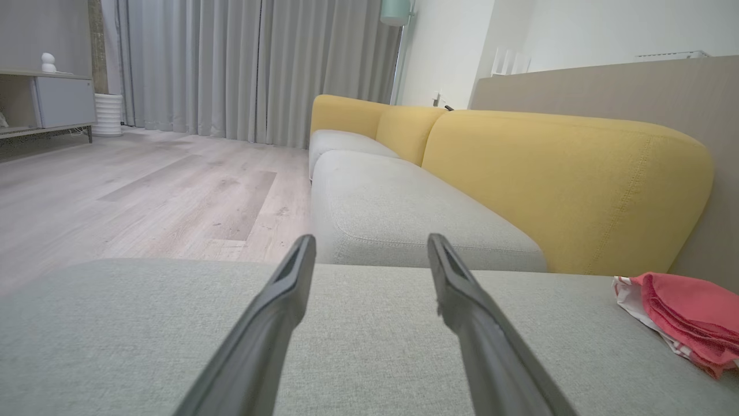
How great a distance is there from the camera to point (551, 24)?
1.514 m

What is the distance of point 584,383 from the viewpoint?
24.3 cm

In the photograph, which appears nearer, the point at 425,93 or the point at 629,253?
the point at 629,253

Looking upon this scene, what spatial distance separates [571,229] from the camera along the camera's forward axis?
0.705 m

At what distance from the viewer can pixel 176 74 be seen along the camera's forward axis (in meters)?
2.909

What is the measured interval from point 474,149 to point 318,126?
2.029 meters

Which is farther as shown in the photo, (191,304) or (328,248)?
(328,248)

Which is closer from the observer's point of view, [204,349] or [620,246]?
[204,349]

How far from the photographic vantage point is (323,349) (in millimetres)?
242

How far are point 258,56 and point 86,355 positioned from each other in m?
3.527

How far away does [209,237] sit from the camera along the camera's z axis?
3.662 ft

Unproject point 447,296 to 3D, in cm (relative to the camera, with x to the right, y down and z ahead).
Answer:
(2.3, 2.2, 8.2)

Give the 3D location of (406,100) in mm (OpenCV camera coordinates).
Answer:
(373, -1226, 2882)

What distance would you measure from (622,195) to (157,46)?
390.6 cm

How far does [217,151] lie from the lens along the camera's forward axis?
2.574 m

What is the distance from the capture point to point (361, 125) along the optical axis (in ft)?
8.894

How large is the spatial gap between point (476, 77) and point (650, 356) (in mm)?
1800

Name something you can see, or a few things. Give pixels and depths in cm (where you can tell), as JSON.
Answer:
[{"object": "garment", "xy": [687, 312]}, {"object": "yellow backrest", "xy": [566, 185], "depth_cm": 73.4}]
